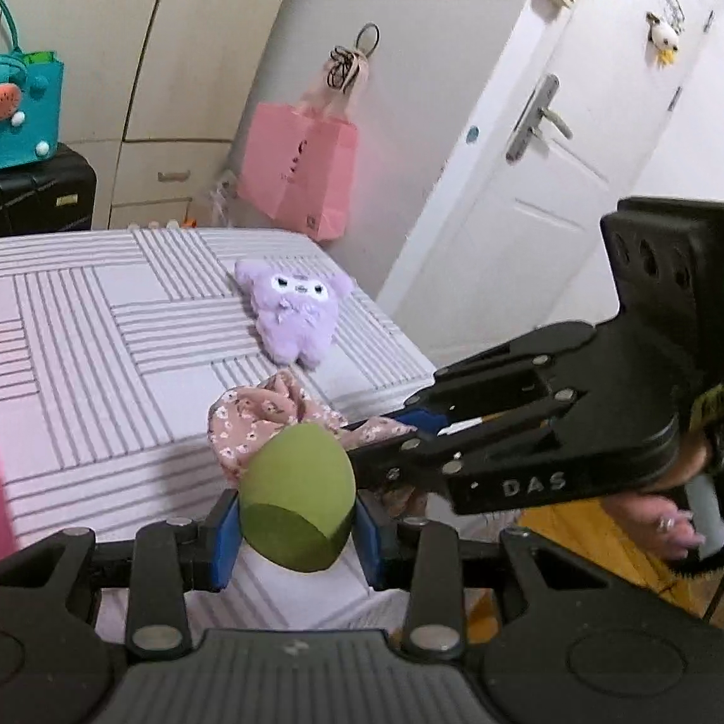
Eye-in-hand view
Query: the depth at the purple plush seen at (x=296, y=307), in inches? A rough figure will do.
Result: Approx. 14 in
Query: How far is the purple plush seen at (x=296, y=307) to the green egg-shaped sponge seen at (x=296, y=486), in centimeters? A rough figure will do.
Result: Approx. 25 cm
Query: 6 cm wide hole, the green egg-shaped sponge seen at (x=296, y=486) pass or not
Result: Yes
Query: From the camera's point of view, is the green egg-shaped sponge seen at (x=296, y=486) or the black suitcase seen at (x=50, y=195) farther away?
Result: The black suitcase
